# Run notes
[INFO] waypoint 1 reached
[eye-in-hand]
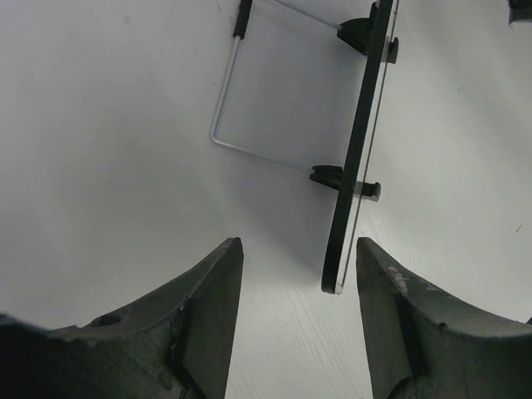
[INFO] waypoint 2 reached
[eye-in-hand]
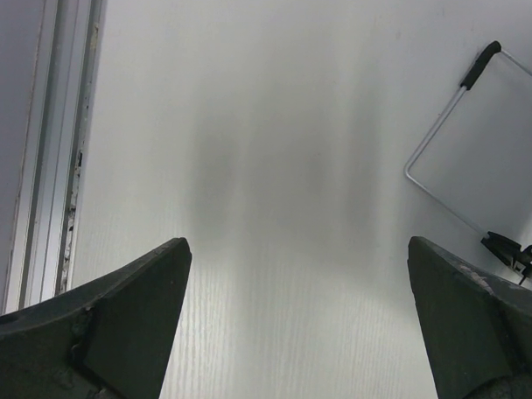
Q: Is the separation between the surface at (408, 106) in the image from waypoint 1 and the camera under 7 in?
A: No.
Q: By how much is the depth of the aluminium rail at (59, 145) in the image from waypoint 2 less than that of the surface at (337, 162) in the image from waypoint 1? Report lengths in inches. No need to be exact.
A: 2 in.
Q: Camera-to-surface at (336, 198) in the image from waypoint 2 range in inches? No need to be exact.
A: 13 in.
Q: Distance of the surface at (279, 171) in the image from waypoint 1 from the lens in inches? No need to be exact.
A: 13 in.
